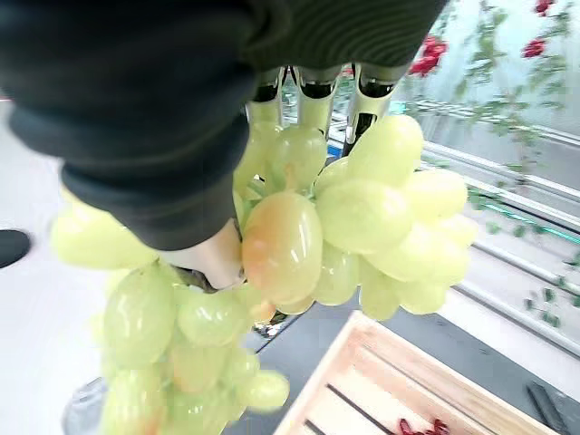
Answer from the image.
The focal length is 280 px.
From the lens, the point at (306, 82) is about 12.5 centimeters away.
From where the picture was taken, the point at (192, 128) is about 5.1 centimeters away.
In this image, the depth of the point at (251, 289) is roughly 10.7 centimeters.
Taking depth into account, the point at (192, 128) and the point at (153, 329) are 7.5 centimeters apart.
